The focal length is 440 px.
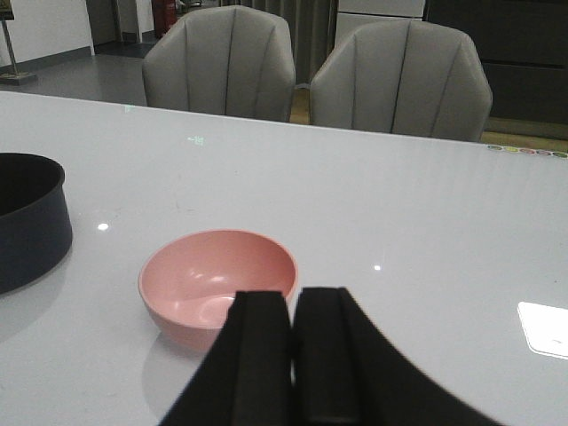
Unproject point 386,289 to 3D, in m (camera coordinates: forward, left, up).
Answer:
(0.451, -0.108, -0.090)

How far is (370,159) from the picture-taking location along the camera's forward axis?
2.463ft

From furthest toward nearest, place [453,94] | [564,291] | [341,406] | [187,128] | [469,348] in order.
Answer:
1. [453,94]
2. [187,128]
3. [564,291]
4. [469,348]
5. [341,406]

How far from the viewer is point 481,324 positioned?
0.412m

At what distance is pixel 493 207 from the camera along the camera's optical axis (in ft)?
2.018

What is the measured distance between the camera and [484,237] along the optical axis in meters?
0.545

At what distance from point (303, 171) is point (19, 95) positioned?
72.0cm

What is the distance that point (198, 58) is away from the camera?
4.459 feet

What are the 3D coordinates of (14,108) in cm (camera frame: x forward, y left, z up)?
(91.4, 55.4, 19.5)

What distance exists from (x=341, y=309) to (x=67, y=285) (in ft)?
1.346

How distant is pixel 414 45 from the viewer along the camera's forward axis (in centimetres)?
122.3

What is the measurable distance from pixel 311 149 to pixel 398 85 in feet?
1.960

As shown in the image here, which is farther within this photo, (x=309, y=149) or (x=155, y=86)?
(x=155, y=86)

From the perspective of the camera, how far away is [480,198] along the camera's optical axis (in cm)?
63.8

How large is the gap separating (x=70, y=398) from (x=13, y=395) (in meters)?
0.043

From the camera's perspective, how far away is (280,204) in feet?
1.973

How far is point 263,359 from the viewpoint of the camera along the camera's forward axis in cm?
8.2

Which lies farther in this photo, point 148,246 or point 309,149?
point 309,149

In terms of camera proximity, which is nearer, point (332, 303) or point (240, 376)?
point (240, 376)

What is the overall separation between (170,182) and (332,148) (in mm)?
301

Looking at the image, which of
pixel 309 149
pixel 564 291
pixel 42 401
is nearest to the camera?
pixel 42 401

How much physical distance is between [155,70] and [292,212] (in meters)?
0.921

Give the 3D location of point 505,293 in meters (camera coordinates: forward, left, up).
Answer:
(0.453, -0.230, -0.093)
